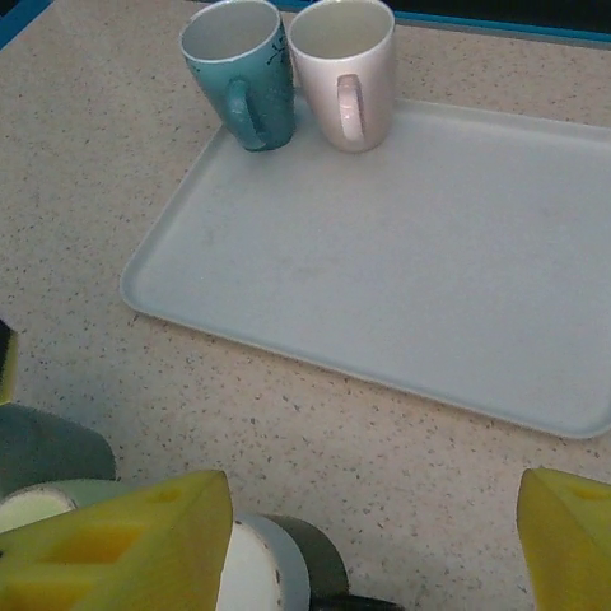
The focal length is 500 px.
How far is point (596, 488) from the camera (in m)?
0.080
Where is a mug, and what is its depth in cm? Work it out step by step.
Pixel: (340, 38)
Edges: (299, 76), (395, 76)
Apparent span = 395 − 299 = 96 px
Real span ≈ 7.3 cm
Depth = focal length × real span ÷ apparent span = 500 × 7.3 ÷ 96 = 38.0 cm
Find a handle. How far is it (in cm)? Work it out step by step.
Pixel: (348, 85)
Edges: (348, 74), (353, 141)
Apparent span = √((353 − 348)² + (141 − 74)²) = 67 px
Real span ≈ 4.6 cm
Depth = focal length × real span ÷ apparent span = 500 × 4.6 ÷ 67 = 34.3 cm
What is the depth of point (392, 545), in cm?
29.3
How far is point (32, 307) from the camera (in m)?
0.410
